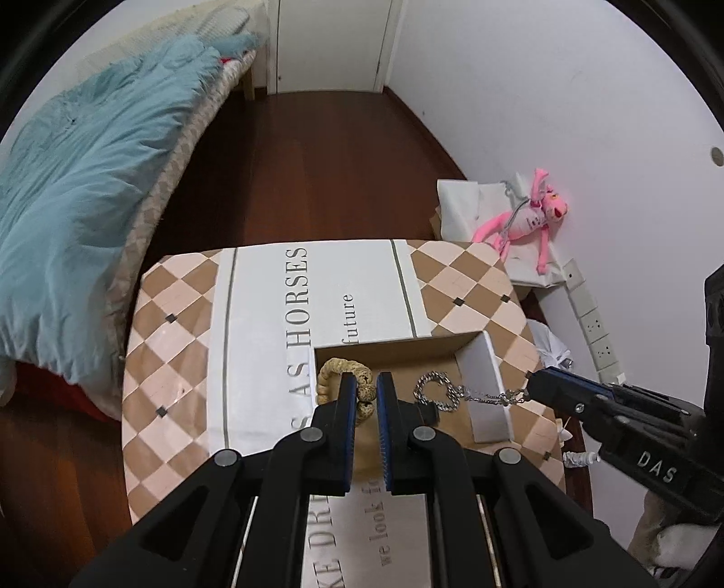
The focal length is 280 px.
<question>Quick check: how far is the bed near (150, 149) from the white power strip near (593, 321)?
A) 0.686 metres
B) 1.205 metres
C) 0.390 metres
D) 0.222 metres</question>
<answer>B) 1.205 metres</answer>
<question>I'm trying to tell which is farther from the camera, the bed near (150, 149) or the spot at (344, 201).
A) the bed near (150, 149)
B) the spot at (344, 201)</question>
<answer>B) the spot at (344, 201)</answer>
<question>Of the pink plush toy near (529, 217) and the spot at (283, 244), which lies nearer to the camera?
A) the spot at (283, 244)
B) the pink plush toy near (529, 217)</question>
<answer>A) the spot at (283, 244)</answer>
<question>Taking depth into account, what's the distance between the pink plush toy near (529, 217) and the spot at (585, 227)?
A) 0.192 metres
B) 0.812 metres
C) 0.502 metres
D) 0.310 metres</question>
<answer>A) 0.192 metres</answer>
<question>Which is at a greater distance from the camera, the white power strip near (593, 321) or the spot at (478, 471)?
A) the spot at (478, 471)
B) the white power strip near (593, 321)</question>
<answer>B) the white power strip near (593, 321)</answer>
<question>Find the depth of the spot at (580, 349).
A) 1.137 metres
B) 0.412 metres
C) 0.248 metres
D) 0.685 metres</question>
<answer>D) 0.685 metres</answer>
<question>please estimate depth for the spot at (293, 441)
A) 0.020 metres
B) 0.039 metres
C) 0.011 metres
D) 0.075 metres</question>
<answer>D) 0.075 metres</answer>
